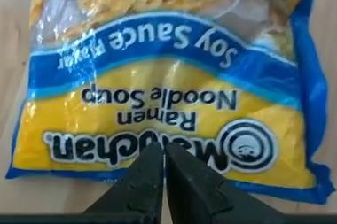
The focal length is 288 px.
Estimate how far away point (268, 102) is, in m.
0.115
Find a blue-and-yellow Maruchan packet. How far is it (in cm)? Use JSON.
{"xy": [179, 49], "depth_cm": 11.4}
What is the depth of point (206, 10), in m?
0.112
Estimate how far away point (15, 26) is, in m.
0.153
